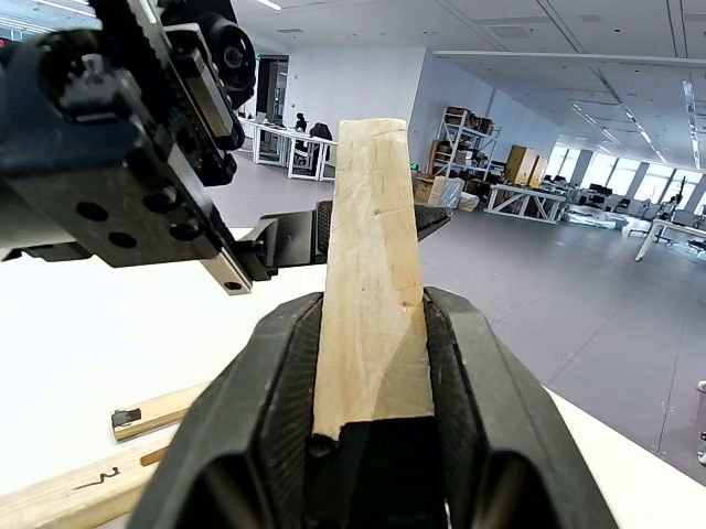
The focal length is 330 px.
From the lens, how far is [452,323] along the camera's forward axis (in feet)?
0.235

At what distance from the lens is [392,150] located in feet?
0.414

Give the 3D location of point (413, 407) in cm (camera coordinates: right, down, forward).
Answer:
(1.0, 2.9, 7.7)

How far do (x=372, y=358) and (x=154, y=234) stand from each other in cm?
6.8

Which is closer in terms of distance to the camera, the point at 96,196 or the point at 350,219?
the point at 96,196

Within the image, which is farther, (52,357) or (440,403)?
(52,357)

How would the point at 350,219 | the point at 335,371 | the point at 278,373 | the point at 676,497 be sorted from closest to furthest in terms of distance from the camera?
the point at 278,373 → the point at 335,371 → the point at 350,219 → the point at 676,497

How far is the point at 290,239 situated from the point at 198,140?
0.054 m

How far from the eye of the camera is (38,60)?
7.1cm

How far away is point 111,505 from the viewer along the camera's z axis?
0.214m

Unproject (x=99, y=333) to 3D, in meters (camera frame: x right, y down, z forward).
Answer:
(-0.295, 0.058, 0.369)

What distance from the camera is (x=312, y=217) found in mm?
165

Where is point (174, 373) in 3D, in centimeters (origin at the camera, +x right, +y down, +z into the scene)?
(-19.5, 9.3, 33.8)

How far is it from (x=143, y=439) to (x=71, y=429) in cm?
5.8

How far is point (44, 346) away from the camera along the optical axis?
333 millimetres

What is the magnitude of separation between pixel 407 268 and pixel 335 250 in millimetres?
22

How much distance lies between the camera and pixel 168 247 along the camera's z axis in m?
0.097

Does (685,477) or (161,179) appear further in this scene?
(685,477)

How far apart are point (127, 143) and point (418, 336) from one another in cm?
8.0

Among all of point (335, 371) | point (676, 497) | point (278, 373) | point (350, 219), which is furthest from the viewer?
point (676, 497)

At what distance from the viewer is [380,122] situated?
0.134m

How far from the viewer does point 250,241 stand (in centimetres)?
14.9

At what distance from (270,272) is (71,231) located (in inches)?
2.95
